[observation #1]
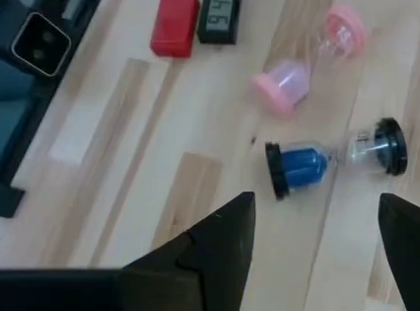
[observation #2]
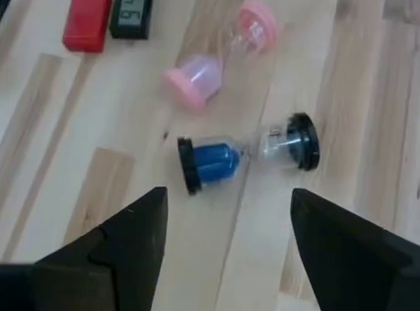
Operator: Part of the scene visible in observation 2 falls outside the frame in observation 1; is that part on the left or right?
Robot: Right
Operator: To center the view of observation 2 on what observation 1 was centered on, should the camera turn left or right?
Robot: Left
